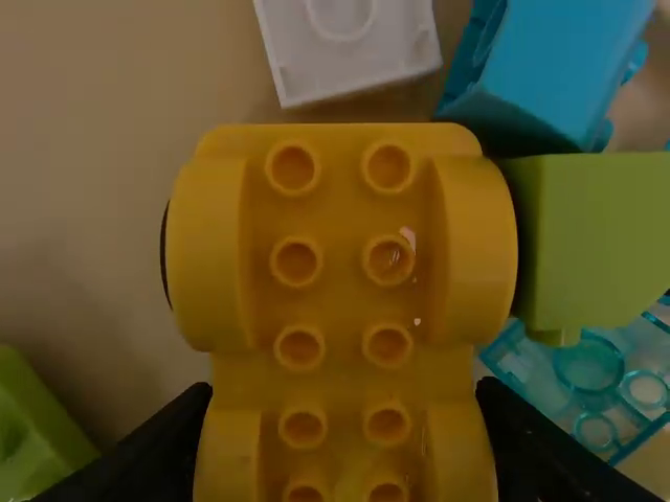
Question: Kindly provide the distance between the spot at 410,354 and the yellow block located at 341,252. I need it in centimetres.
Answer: Roughly 2.1 centimetres

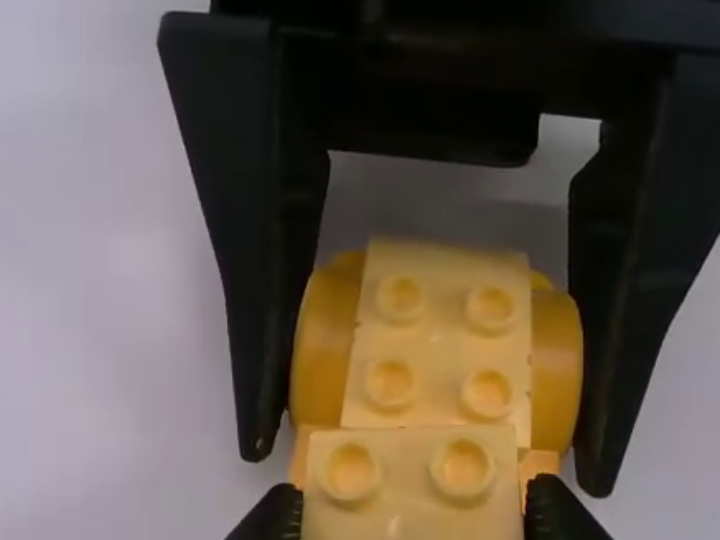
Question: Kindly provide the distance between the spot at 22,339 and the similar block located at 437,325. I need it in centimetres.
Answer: Roughly 10.2 centimetres

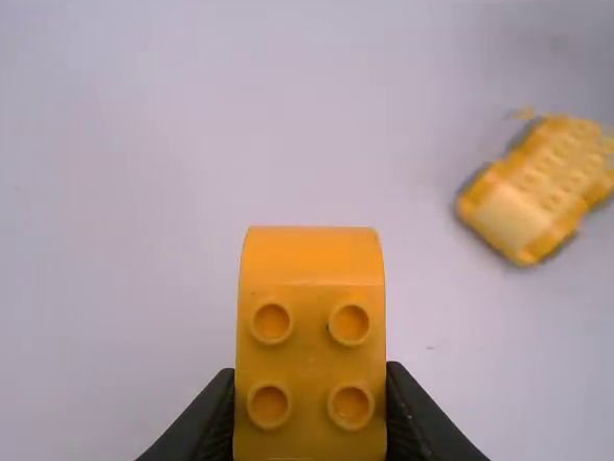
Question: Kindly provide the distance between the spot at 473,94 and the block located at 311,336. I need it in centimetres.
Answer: Roughly 25.4 centimetres

